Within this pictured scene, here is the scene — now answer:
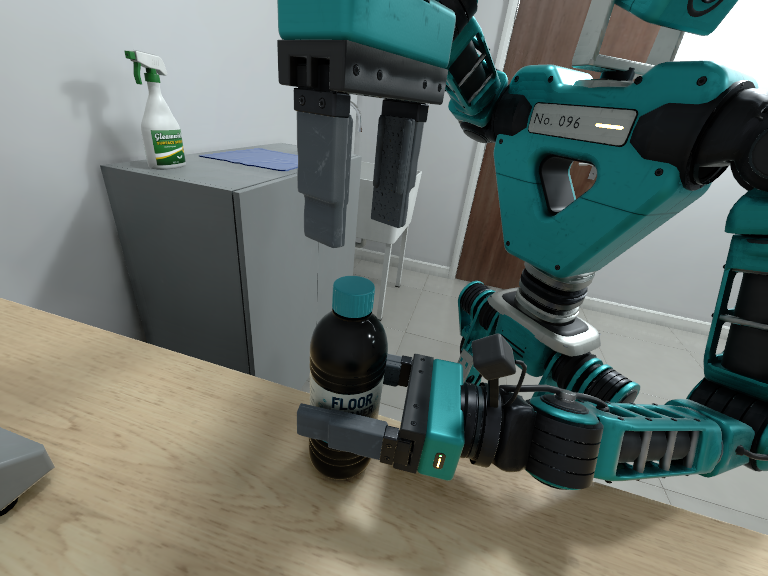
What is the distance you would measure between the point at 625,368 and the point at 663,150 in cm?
208.8

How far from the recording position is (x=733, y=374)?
1.282 ft

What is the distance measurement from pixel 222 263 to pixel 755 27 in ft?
9.32

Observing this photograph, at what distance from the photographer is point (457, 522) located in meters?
0.31

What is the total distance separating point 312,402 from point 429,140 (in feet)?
8.15

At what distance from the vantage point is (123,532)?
27.8 centimetres

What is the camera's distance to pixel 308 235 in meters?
0.22

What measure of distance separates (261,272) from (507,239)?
2.280 ft

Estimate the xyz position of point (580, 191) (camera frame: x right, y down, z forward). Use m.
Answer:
(1.337, -0.656, 2.346)

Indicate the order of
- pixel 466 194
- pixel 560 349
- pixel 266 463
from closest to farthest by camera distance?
pixel 266 463 < pixel 560 349 < pixel 466 194

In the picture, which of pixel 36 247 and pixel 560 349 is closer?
pixel 560 349

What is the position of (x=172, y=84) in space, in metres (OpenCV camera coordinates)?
(-0.652, -0.627, 1.063)

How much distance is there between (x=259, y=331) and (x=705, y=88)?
1069 millimetres

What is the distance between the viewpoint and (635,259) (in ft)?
7.98

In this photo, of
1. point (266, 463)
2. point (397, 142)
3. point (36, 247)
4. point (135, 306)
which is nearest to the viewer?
point (397, 142)

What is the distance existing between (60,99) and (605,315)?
3.09m

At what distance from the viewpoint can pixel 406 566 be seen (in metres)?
0.28

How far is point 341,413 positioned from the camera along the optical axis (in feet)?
0.93

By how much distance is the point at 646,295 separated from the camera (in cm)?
251.4

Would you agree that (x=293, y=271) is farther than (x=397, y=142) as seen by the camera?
Yes

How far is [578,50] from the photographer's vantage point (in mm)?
467

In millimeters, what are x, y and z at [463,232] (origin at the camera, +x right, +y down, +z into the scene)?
(616, -430, 2673)

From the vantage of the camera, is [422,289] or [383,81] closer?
[383,81]
